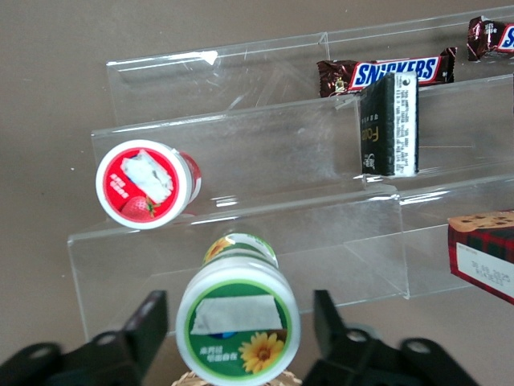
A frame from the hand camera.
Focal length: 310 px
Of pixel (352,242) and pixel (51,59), pixel (51,59) is lower.
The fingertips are 209 mm off the table.
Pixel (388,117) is 140 mm above the table.
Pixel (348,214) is 147 mm above the table.
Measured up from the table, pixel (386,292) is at 147 mm.
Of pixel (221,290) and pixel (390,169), pixel (390,169) is lower.
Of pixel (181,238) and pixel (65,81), pixel (65,81) is lower.
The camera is 360 mm above the table.
